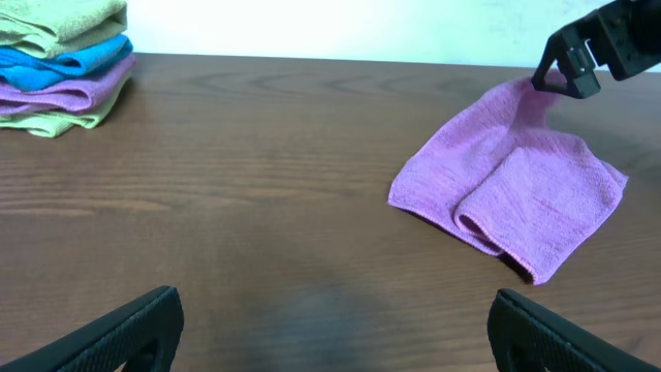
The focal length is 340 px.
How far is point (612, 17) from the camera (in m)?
0.281
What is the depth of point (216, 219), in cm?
29.8
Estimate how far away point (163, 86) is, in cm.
45.8
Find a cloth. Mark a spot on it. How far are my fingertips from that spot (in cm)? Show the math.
Where the fingertips would meet: at (329, 305), depth ≈ 9.5 cm
Cloth: at (506, 180), depth ≈ 35.1 cm
Ahead = object depth - fingertip depth = 35.1 - 9.5 = 25.6 cm
Right of the fingertips ≈ 18.4 cm
Down from the fingertips ≈ -4.1 cm
Total distance = sqrt(ahead^2 + right^2 + down^2) = sqrt(25.6^2 + 18.4^2 + (-4.1)^2) = 31.8 cm
